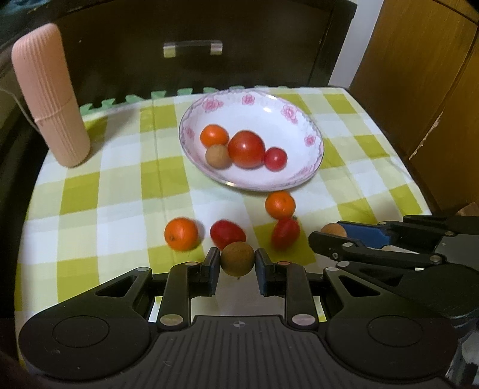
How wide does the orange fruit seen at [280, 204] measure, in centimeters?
3.3 cm or so.
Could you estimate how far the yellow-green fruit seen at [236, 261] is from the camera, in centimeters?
It's 14.5 cm away.
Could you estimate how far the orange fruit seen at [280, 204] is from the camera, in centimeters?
The depth is 23.3 cm.
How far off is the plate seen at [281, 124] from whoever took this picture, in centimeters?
Estimated at 31.4 cm.
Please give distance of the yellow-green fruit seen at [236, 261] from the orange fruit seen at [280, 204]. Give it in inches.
Around 4.1 in, point to point.
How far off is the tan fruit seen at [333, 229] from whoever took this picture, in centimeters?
It's roughly 17.8 cm from the lens.
